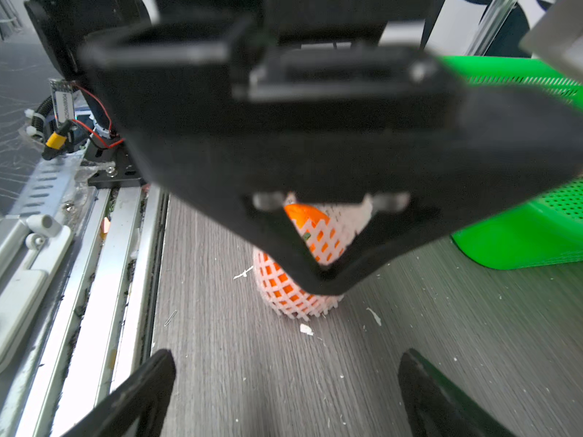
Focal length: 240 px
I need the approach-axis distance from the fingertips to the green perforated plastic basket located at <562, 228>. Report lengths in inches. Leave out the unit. 2.9
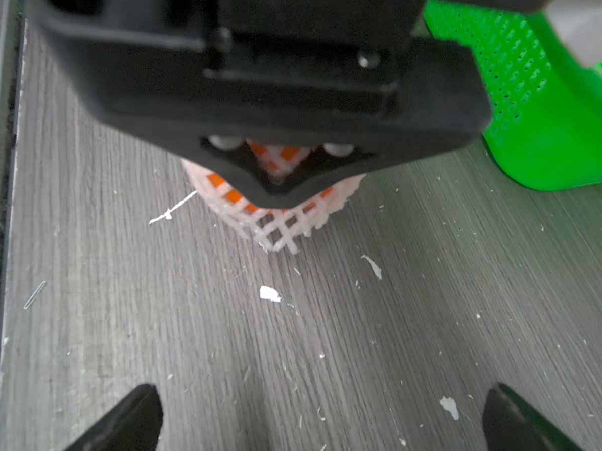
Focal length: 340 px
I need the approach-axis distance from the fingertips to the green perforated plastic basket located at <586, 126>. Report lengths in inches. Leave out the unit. 4.2
